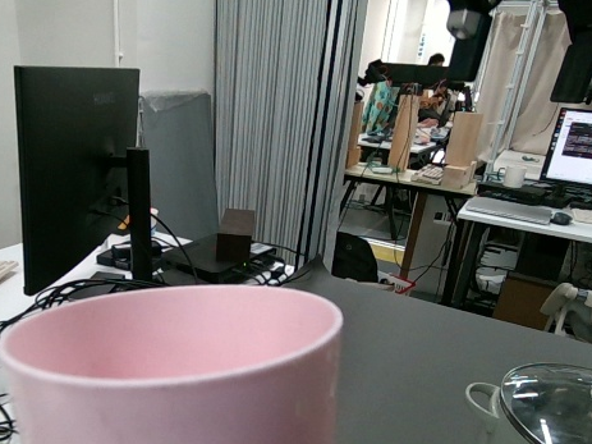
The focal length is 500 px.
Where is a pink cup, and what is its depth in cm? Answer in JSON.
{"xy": [173, 406], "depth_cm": 7.7}
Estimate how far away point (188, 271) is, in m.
1.101
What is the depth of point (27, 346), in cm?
11.1
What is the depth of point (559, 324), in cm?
193.4
